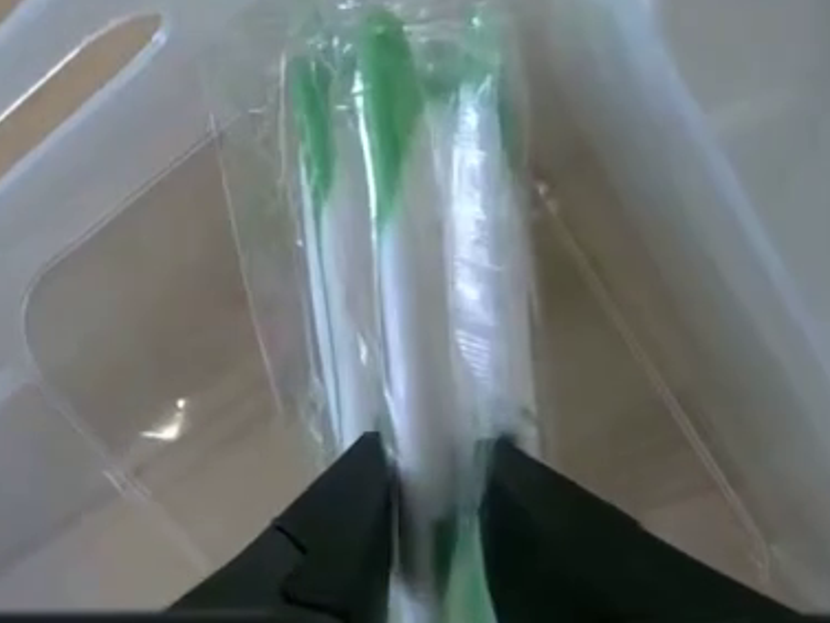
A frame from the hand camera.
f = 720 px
Aligning the claw with the green wrapped toothbrushes @ [408, 269] in the end effector's frame takes 0 cm to the left and 3 cm up.
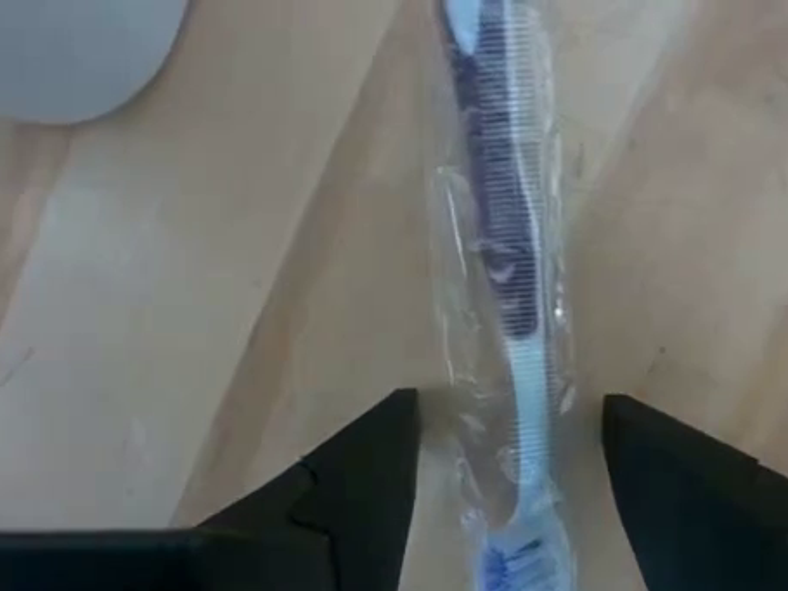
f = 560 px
Aligning the claw with the wrapped purple-and-white toothbrush @ [506, 260] in the end effector's frame takes 0 cm to the left and 3 cm up.
